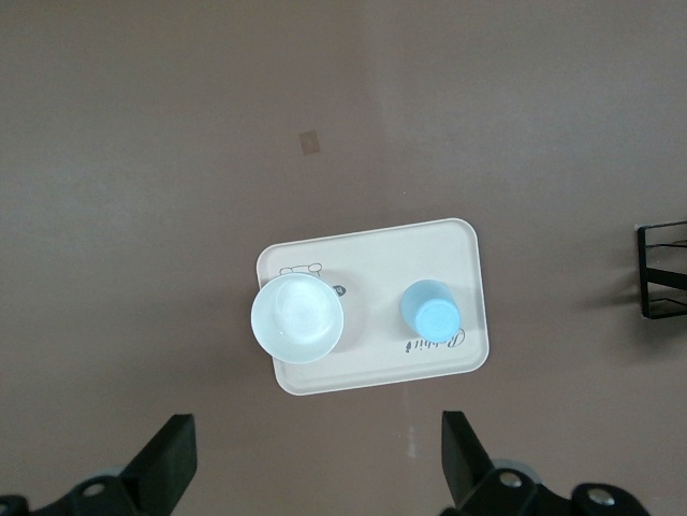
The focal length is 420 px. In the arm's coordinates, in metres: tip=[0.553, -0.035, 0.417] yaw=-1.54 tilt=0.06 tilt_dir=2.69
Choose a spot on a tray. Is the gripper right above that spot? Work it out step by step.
Tray: pixel (368, 266)
Where the gripper would land: (348, 264)
Offset right in the image ≈ 0.028 m
Offset up in the image ≈ -0.003 m
Image right, in the arm's axes = (cos(yaw), sin(yaw)) = (cos(-1.54), sin(-1.54)) = (0.031, -1.000)
Image up, in the arm's axes = (-sin(yaw), cos(yaw)) = (1.000, 0.031)
Move = offset right × image right + offset up × image up = 0.028 × (0.031, -1.000) + (-0.003) × (1.000, 0.031) = (-0.002, -0.028) m
Target = tip + move = (0.553, -0.035) + (-0.002, -0.028) = (0.551, -0.063) m
Length of the move = √((-0.002)² + (-0.028)²) = 0.028 m
Lined up (within 0.02 m)? 0.028 ≥ 0.02, so no
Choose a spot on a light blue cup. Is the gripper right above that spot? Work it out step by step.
Light blue cup: pixel (430, 312)
Where the gripper would land: (348, 264)
Offset right in the image ≈ 0.101 m
Offset up in the image ≈ -0.047 m
Image right, in the arm's axes = (cos(yaw), sin(yaw)) = (cos(-1.54), sin(-1.54)) = (0.031, -1.000)
Image up, in the arm's axes = (-sin(yaw), cos(yaw)) = (1.000, 0.031)
Move = offset right × image right + offset up × image up = 0.101 × (0.031, -1.000) + (-0.047) × (1.000, 0.031) = (-0.044, -0.102) m
Target = tip + move = (0.553, -0.035) + (-0.044, -0.102) = (0.509, -0.137) m
Length of the move = √((-0.044)² + (-0.102)²) = 0.111 m
Lined up (within 0.02 m)? 0.111 ≥ 0.02, so no
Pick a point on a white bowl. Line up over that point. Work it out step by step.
White bowl: pixel (296, 314)
Where the gripper would land: (348, 264)
Offset right in the image ≈ -0.072 m
Offset up in the image ≈ -0.065 m
Image right, in the arm's axes = (cos(yaw), sin(yaw)) = (cos(-1.54), sin(-1.54)) = (0.031, -1.000)
Image up, in the arm's axes = (-sin(yaw), cos(yaw)) = (1.000, 0.031)
Move = offset right × image right + offset up × image up = -0.072 × (0.031, -1.000) + (-0.065) × (1.000, 0.031) = (-0.067, 0.070) m
Target = tip + move = (0.553, -0.035) + (-0.067, 0.070) = (0.486, 0.035) m
Length of the move = √((-0.067)² + 0.070²) = 0.097 m
Already lined up (within 0.02 m)? 0.097 ≥ 0.02, so no
